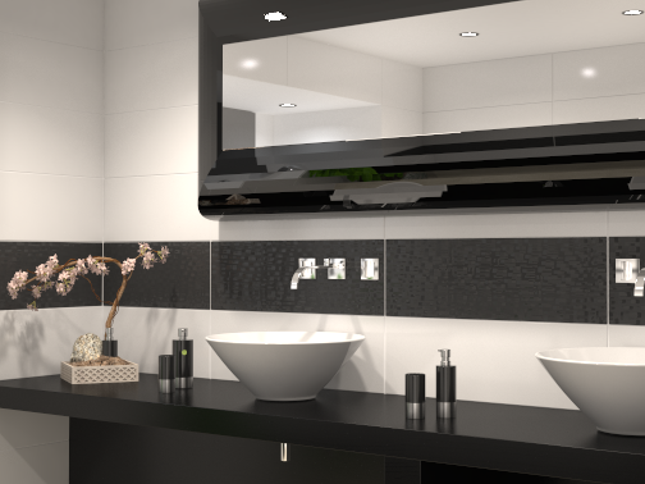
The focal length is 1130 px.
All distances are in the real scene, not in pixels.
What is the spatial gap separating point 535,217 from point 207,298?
151cm

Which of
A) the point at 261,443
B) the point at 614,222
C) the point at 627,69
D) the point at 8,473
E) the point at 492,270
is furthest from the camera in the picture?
the point at 8,473

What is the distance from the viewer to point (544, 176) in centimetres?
347

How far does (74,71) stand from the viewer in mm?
4892

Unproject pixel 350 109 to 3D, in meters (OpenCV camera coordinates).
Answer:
(0.09, -0.45, 3.88)

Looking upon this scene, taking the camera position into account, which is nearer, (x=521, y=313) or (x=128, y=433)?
(x=521, y=313)

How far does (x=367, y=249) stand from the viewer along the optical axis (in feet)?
13.6

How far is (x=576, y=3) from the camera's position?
11.0ft

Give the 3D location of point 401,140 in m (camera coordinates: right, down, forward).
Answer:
(0.26, -0.34, 3.75)

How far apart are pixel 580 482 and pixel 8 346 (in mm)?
2386

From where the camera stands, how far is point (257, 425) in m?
3.59

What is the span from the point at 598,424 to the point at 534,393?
1.92 ft

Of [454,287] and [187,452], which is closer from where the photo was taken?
[454,287]

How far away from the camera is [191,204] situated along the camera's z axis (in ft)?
15.4

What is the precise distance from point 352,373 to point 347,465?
371 mm

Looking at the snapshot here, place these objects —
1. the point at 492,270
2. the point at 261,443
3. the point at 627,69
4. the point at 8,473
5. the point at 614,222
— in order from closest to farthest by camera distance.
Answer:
the point at 627,69 < the point at 614,222 < the point at 492,270 < the point at 261,443 < the point at 8,473

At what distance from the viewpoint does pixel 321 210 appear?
162 inches

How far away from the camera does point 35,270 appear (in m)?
4.72

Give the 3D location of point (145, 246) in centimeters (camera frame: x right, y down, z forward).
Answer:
(-75, 2, 485)

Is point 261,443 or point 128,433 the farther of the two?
point 128,433

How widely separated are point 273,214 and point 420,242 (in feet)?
1.99

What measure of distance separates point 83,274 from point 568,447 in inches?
103

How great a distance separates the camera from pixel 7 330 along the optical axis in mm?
4608
